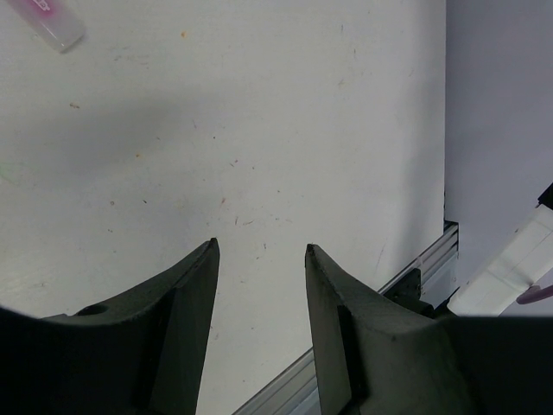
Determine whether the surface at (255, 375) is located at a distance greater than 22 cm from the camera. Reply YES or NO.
YES.
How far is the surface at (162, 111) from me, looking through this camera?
28.0 cm.
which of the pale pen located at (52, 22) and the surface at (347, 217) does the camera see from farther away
The surface at (347, 217).
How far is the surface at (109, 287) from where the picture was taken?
27.4 cm.
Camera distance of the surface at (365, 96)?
45.9 cm.
